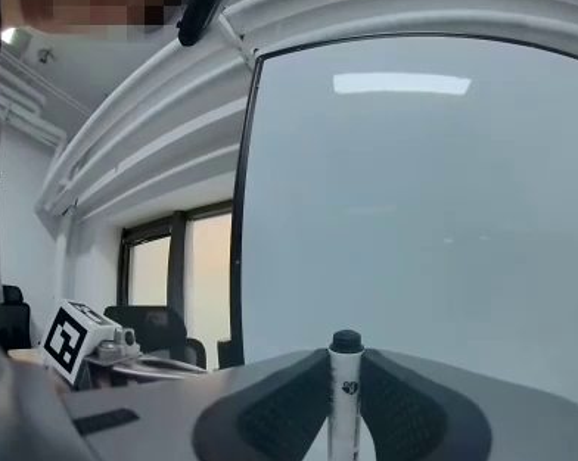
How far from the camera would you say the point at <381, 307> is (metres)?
0.253 meters.
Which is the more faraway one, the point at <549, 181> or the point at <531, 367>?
The point at <549, 181>.
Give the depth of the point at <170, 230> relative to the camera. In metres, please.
1.729 meters.
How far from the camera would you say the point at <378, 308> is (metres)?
0.254 meters.
